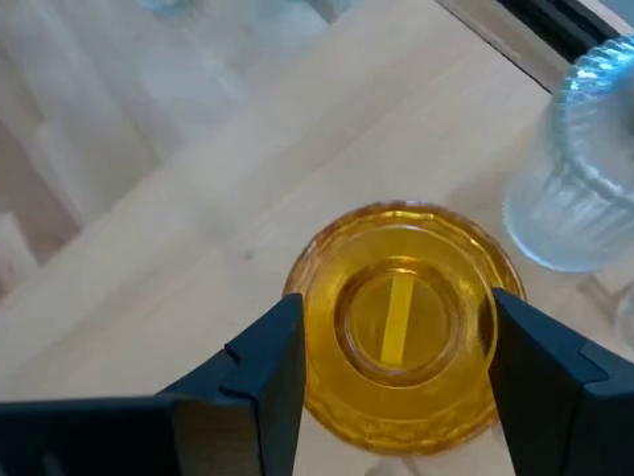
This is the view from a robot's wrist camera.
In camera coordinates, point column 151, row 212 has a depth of 0.252 m.
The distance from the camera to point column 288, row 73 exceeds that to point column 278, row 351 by 0.177 m.
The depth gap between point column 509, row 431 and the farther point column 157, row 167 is 0.233 m.
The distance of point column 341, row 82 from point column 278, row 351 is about 0.199 m.
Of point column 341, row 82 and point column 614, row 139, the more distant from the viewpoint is point column 341, row 82.
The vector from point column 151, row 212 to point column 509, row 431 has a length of 0.222 m.
